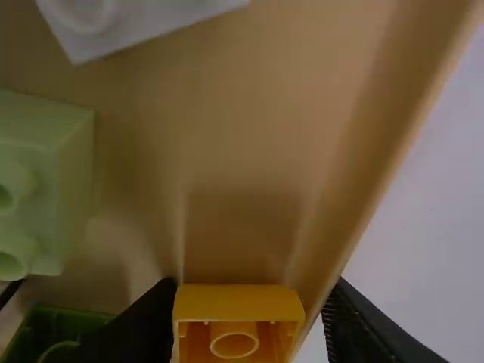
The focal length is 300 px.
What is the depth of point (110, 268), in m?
0.088
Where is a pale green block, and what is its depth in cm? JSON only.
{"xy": [54, 181], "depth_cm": 4.8}
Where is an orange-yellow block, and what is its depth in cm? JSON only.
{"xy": [238, 302], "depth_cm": 7.2}
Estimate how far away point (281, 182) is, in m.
0.074
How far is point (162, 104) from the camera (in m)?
0.061
